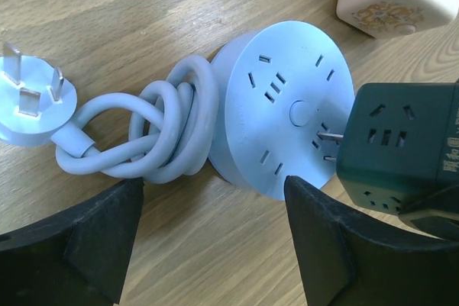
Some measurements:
> Slicing the image top to bottom at a point between the dark green cube plug adapter at pixel (402,152) and the round pale blue socket hub at pixel (283,75), would the dark green cube plug adapter at pixel (402,152) be in the right or left half?
Right
> If only the left half of the picture were blacked out, would the dark green cube plug adapter at pixel (402,152) be mostly blacked out too?
No
